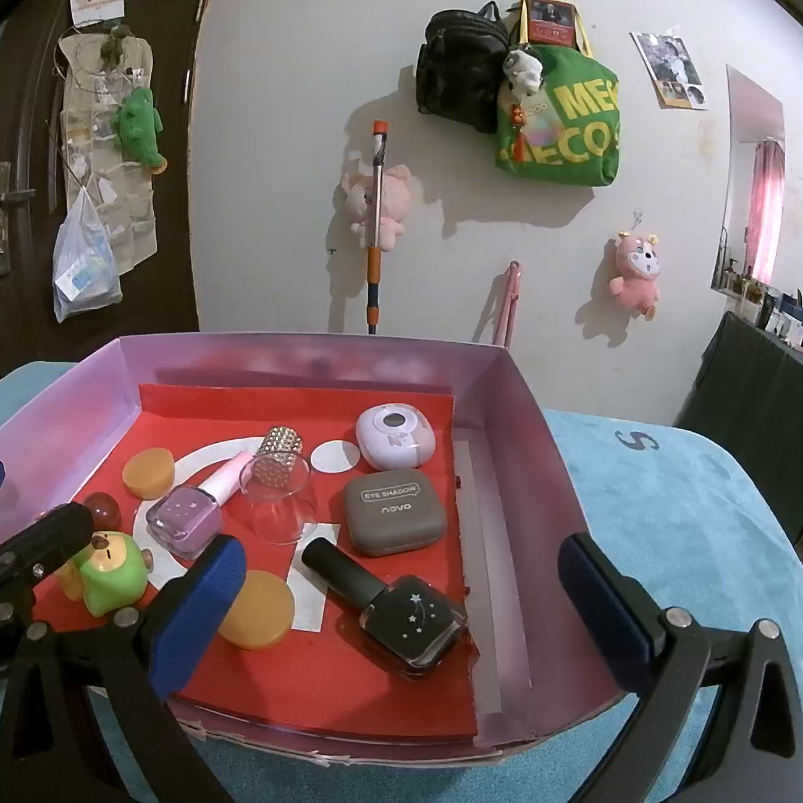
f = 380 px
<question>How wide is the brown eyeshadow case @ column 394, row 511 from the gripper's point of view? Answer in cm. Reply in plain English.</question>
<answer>The span of the brown eyeshadow case @ column 394, row 511 from edge to edge is 4.8 cm.</answer>
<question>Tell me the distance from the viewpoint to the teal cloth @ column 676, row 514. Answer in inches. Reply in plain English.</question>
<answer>From where the picture was taken, the teal cloth @ column 676, row 514 is about 8.2 in away.</answer>
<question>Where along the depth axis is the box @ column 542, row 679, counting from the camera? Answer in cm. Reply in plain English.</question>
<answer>The depth of the box @ column 542, row 679 is 12.1 cm.</answer>
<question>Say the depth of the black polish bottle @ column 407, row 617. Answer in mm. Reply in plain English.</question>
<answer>Along the camera's viewing axis, the black polish bottle @ column 407, row 617 is 134 mm out.</answer>
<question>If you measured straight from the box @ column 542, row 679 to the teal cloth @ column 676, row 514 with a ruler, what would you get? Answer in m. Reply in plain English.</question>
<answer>As the crow flies, the box @ column 542, row 679 to the teal cloth @ column 676, row 514 is 0.167 m.</answer>
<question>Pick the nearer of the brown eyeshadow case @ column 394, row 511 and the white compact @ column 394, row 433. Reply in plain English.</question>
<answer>In this photo, of the brown eyeshadow case @ column 394, row 511 and the white compact @ column 394, row 433, the one closer to the camera is the brown eyeshadow case.</answer>
